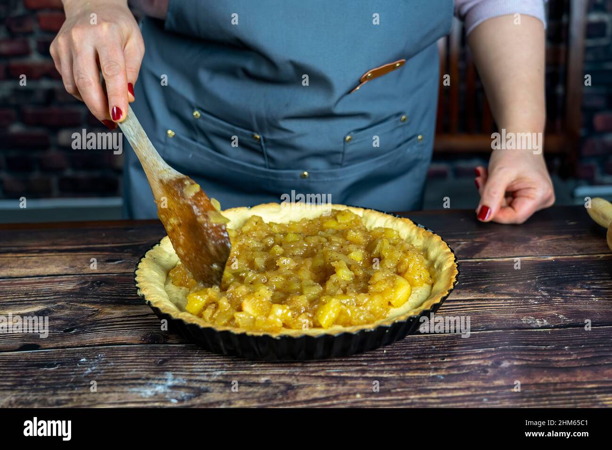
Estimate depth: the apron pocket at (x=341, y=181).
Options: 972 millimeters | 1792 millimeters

972 millimeters

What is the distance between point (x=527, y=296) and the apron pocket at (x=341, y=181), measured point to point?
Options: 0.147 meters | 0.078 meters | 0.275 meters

0.275 meters

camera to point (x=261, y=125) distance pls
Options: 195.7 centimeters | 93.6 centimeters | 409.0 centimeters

93.6 centimeters

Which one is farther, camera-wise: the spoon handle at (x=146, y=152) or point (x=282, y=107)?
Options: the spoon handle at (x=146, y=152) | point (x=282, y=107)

point (x=282, y=107)

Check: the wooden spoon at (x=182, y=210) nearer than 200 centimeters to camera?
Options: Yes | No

Yes

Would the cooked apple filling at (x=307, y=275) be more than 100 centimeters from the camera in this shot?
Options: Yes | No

No

